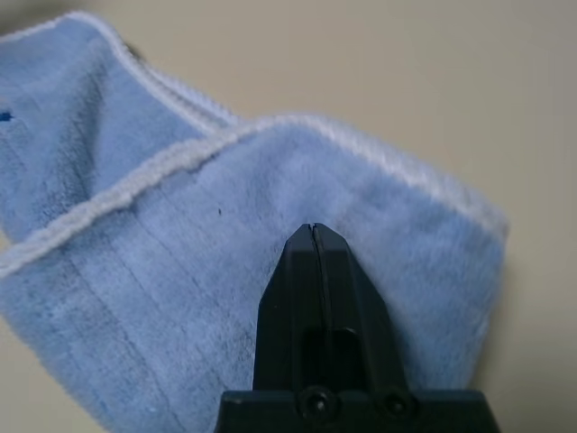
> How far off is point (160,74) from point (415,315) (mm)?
187 mm
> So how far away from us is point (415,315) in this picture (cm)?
9.8 cm
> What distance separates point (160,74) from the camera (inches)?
8.0 in
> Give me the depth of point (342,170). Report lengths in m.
0.133 m
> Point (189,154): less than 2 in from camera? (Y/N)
N
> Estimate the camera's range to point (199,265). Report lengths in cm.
11.4 cm
